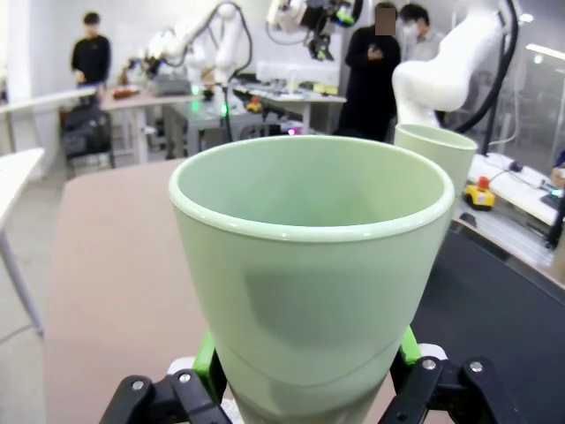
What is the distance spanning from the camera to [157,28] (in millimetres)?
3814

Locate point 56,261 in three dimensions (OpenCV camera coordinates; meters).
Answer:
(-0.274, 0.053, 0.322)

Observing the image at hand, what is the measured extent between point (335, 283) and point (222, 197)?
0.195ft

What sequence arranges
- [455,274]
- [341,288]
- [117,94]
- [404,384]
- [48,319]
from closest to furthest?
1. [341,288]
2. [404,384]
3. [48,319]
4. [455,274]
5. [117,94]

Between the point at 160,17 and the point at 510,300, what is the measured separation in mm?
4943

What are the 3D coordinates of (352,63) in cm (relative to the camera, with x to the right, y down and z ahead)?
(48.4, -105.1, 199.8)

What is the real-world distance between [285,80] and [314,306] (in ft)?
7.638

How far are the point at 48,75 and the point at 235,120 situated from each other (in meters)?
3.022

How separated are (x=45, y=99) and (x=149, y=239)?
293.2 cm

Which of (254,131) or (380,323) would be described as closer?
(380,323)

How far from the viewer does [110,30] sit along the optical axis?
11.456 ft

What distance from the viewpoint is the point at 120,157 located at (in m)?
2.886

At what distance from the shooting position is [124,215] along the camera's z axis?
0.430m

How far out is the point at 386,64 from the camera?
1951 mm

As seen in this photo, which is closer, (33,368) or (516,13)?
(516,13)

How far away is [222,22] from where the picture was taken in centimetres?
164.9

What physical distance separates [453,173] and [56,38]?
489.9cm

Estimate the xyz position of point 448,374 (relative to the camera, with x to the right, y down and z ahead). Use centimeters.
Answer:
(5.5, 5.2, 8.8)

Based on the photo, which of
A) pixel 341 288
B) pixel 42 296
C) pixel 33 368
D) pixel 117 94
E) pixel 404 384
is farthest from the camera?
pixel 117 94

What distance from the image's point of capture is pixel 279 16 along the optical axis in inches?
23.48

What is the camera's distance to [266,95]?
209.4cm

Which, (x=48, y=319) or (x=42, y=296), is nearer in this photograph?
(x=48, y=319)

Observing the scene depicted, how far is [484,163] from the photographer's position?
42.47 inches
